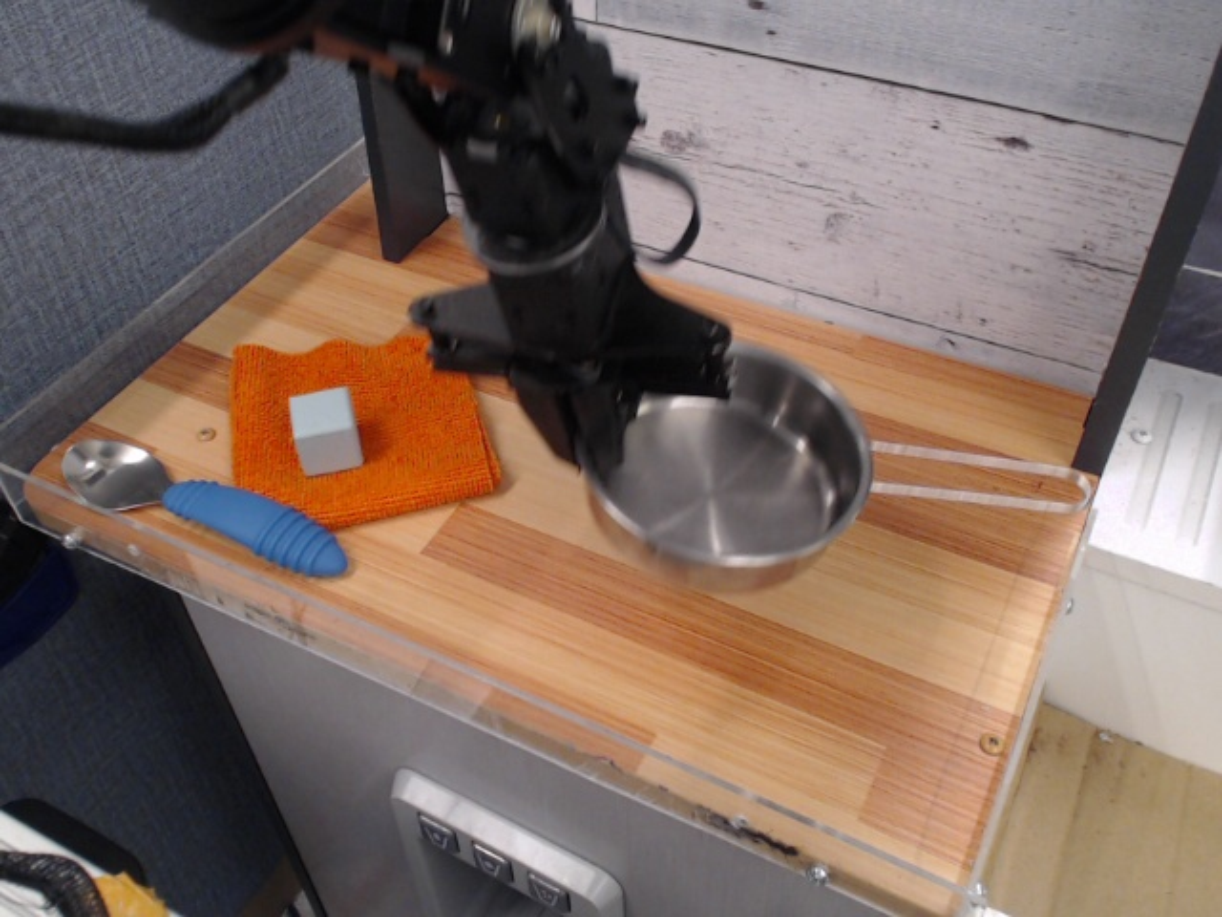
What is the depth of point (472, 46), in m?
0.235
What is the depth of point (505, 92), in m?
0.253
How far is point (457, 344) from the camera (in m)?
0.385
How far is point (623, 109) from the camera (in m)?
0.308
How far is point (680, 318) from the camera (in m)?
0.352
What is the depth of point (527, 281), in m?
0.331
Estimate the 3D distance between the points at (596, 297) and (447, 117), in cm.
6.8
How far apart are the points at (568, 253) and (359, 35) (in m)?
0.107
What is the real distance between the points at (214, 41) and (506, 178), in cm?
11.0
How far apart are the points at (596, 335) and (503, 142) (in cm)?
7.5
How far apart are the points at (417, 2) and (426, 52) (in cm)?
1.3
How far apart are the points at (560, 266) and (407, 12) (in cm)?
10.1
